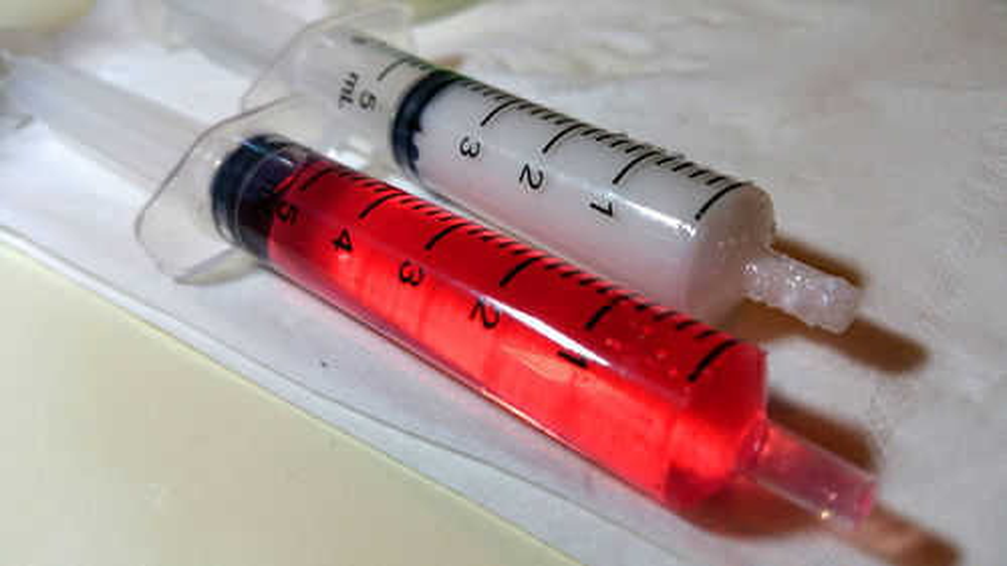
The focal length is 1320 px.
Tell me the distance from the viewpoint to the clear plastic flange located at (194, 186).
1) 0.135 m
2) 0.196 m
1
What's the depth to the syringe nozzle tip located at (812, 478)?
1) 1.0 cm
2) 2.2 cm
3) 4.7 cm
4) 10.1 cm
4
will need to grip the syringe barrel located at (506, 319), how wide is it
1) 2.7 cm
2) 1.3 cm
2
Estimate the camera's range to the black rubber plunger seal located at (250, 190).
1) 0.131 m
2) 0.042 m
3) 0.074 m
1
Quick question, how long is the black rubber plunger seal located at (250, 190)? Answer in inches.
0.4 in
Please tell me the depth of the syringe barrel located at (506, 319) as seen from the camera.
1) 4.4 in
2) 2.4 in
1
